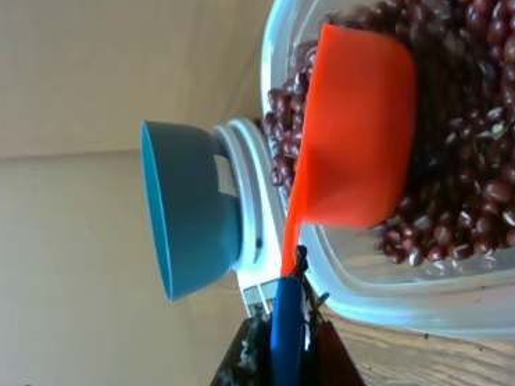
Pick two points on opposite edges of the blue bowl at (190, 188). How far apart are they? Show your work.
Physical size ≈ 13.9 cm
Edges: (181, 126), (204, 286)
Size in pixels = √((204 − 181)² + (286 − 126)²) = 162 px
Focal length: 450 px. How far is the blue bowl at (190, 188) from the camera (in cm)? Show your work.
Depth = focal length × physical size / size in pixels = 450 × 13.9 / 162 = 38.6 cm
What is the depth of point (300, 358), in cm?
7.4
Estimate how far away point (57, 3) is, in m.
0.548
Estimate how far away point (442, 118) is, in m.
0.143
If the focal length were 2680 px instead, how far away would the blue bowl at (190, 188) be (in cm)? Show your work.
Depth = focal length × physical size / size in pixels = 2680 × 13.9 / 162 = 230.0 cm
